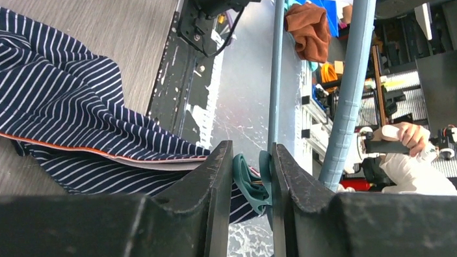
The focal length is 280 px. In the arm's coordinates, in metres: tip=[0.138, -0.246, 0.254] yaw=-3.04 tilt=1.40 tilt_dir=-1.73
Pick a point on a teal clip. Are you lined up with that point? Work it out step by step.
Teal clip: at (249, 181)
Spot straight below the gripper: (63, 181)
Offset right in the image ≈ -0.004 m
Offset up in the image ≈ -0.018 m
Image right, in the arm's axes = (cos(yaw), sin(yaw)) = (cos(-3.04), sin(-3.04)) = (-0.995, -0.101)
Image up, in the arm's axes = (-sin(yaw), cos(yaw)) = (0.101, -0.995)
Move = offset right × image right + offset up × image up = -0.004 × (-0.995, -0.101) + (-0.018) × (0.101, -0.995) = (0.002, 0.018) m
New position = tip + move = (0.138, -0.246) + (0.002, 0.018) = (0.140, -0.228) m
Length of the move = √(0.002² + 0.018²) = 0.018 m
Lined up (within 0.02 m)? 0.018 < 0.02, so yes
